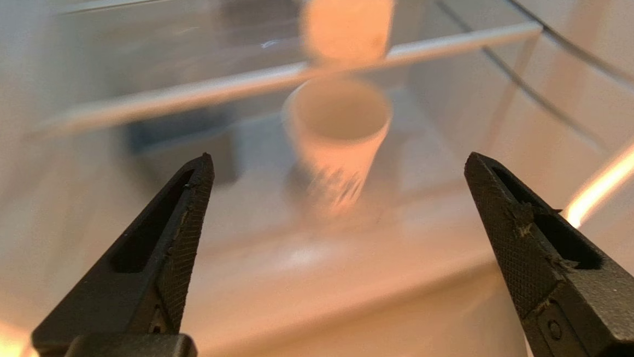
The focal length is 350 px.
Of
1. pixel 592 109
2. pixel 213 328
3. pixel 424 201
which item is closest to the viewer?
pixel 592 109

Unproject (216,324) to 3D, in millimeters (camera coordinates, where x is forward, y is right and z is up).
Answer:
(252, -73, -105)

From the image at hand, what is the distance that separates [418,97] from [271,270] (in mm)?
217

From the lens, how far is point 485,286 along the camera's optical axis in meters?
0.322

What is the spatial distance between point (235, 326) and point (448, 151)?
0.238m

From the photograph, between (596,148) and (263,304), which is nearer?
(596,148)

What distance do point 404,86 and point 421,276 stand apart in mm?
191

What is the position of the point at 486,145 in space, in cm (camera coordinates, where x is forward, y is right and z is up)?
(28.6, 13.6, 2.7)

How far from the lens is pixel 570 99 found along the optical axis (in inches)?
8.20

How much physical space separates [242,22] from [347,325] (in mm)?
255

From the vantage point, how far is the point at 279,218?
11.86 inches

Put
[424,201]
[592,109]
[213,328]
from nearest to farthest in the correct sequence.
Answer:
[592,109] → [213,328] → [424,201]

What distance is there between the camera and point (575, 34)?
0.634 feet

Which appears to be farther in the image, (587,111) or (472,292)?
(472,292)

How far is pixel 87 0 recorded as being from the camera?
0.236 meters

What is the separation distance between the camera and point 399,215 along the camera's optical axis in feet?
1.000

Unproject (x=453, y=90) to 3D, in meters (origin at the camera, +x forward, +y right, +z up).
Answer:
(0.301, 0.115, 0.074)

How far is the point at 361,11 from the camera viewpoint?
7.35 inches

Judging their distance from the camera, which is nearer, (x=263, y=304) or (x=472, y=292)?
(x=263, y=304)

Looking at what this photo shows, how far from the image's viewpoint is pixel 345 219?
11.82 inches

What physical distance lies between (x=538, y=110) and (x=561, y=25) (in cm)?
5.3

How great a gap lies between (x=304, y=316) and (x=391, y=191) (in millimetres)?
131

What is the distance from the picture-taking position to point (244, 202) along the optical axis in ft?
1.021
